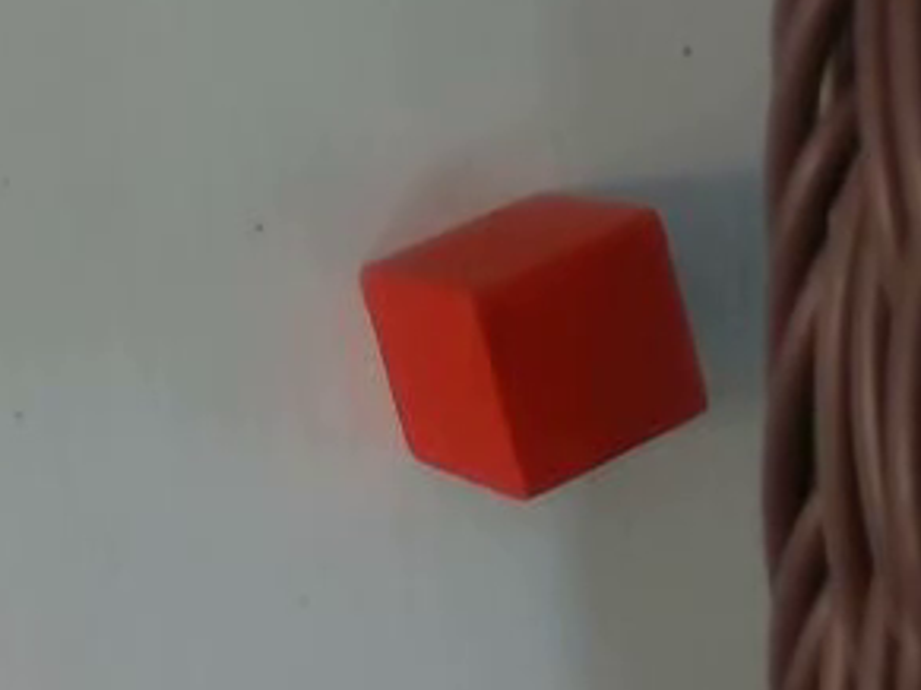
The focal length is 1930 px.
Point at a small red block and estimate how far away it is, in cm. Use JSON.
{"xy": [536, 352], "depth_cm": 23.7}
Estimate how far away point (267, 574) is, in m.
0.257
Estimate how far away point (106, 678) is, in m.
0.249
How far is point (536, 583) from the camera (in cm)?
27.6
